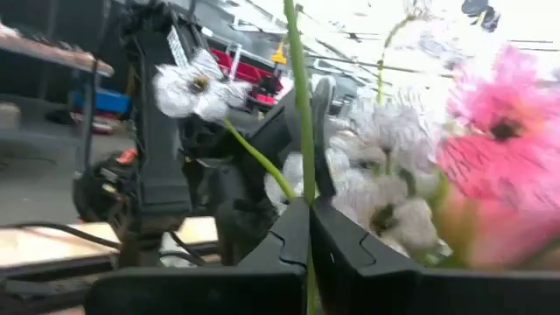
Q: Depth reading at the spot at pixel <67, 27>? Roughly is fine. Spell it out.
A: Two hundred ninety-one centimetres.
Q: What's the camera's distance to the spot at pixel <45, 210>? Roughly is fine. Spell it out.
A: One hundred seventy-four centimetres.
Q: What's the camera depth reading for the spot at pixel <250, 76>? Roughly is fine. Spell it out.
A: Four hundred sixty-five centimetres.
